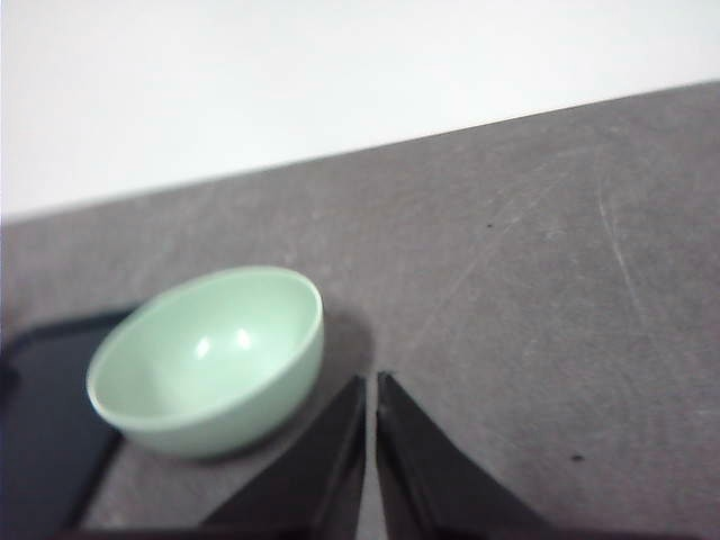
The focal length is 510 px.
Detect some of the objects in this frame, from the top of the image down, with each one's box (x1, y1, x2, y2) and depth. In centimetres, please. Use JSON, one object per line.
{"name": "light green bowl", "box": [87, 267, 323, 458], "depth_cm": 36.3}
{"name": "black tray", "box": [0, 309, 132, 540], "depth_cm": 31.9}

